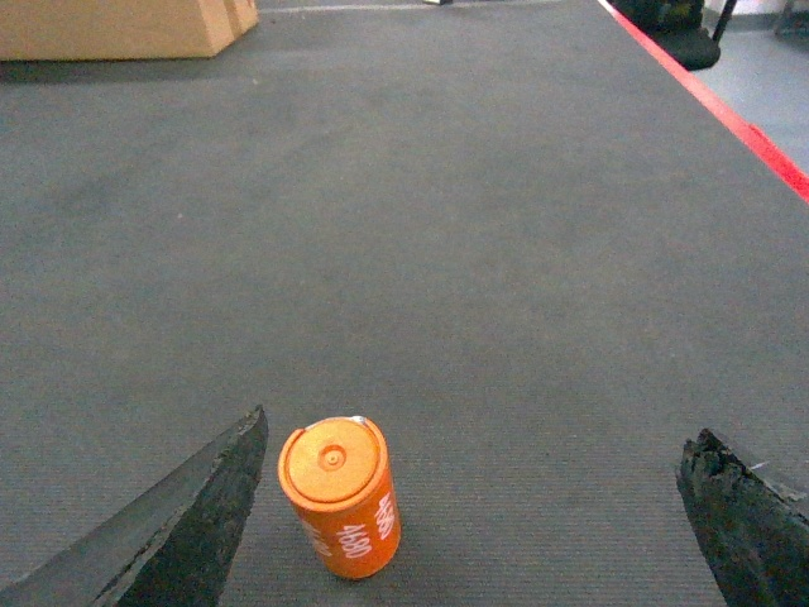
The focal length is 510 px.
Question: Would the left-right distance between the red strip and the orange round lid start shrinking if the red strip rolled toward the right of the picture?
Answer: no

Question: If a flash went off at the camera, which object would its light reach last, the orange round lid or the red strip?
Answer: the red strip

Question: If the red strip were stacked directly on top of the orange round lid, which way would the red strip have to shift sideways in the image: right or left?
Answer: left

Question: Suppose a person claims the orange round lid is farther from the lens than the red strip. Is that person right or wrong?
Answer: wrong

